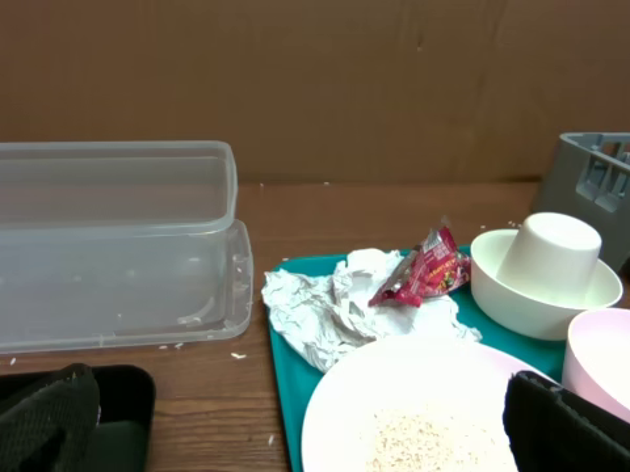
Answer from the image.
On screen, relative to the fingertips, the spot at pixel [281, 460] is lower.
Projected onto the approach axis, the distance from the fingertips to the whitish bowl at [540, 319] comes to 8 in.
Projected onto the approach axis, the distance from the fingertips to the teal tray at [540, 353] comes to 8 in.
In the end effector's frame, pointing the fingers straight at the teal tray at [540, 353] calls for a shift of 7 in to the right and 6 in down.
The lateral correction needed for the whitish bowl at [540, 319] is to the right.
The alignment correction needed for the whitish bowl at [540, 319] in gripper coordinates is 7 in to the right and 5 in down.
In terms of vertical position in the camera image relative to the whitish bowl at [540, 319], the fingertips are further down.
